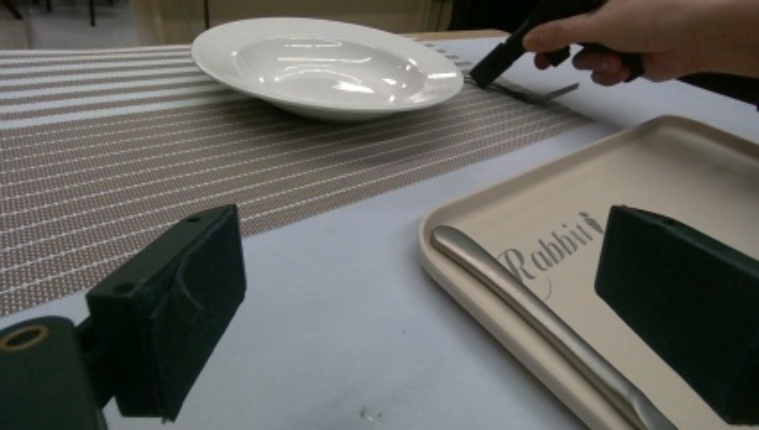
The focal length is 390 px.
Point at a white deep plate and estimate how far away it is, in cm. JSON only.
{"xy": [335, 70], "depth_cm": 36.2}
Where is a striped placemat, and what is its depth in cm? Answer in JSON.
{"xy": [138, 147], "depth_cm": 23.4}
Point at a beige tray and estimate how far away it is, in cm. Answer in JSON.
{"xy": [675, 169], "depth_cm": 31.6}
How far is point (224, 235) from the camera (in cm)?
8.6
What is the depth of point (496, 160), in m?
0.29
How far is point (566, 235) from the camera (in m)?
0.22
